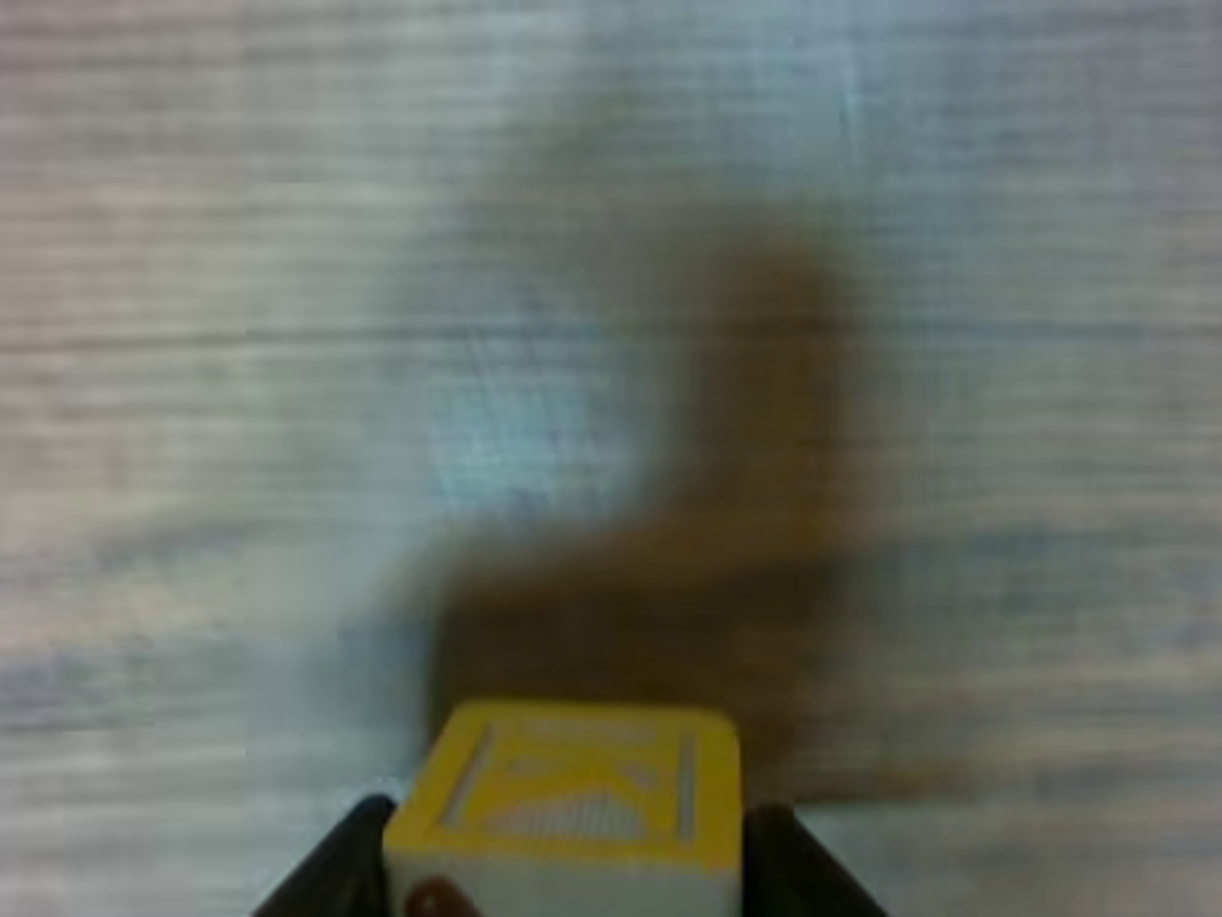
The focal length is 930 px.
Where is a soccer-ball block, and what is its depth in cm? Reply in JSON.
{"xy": [569, 818], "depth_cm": 8.2}
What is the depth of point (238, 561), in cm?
10.5
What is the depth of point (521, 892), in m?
0.08
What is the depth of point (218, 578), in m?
0.11
